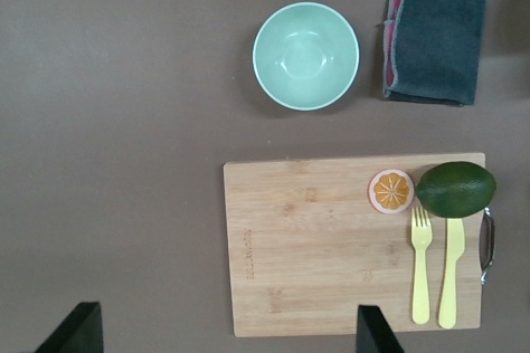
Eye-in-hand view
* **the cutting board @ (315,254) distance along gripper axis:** 393 millimetres
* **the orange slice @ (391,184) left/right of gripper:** Right
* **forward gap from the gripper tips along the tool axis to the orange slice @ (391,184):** 382 millimetres
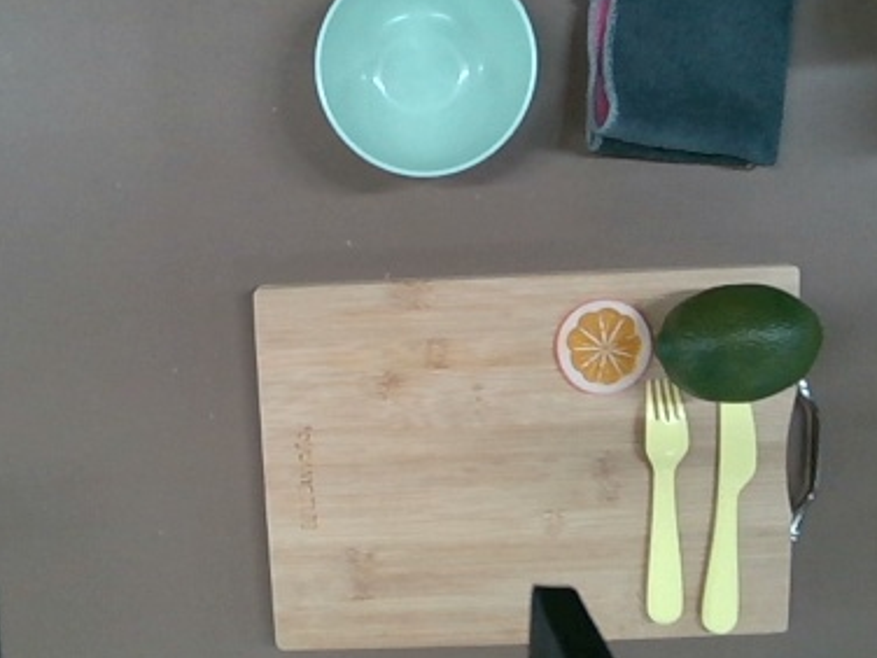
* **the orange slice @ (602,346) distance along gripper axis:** 383 millimetres
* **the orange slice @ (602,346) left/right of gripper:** Right
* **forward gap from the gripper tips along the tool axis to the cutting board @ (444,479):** 394 millimetres
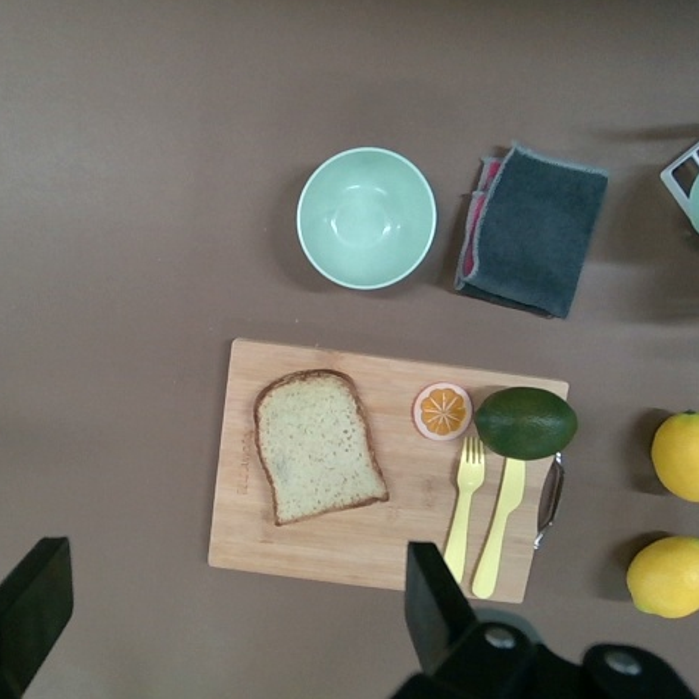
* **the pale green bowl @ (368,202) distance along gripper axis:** 389 millimetres
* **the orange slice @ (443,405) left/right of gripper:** Right
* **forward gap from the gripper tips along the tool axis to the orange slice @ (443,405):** 388 millimetres
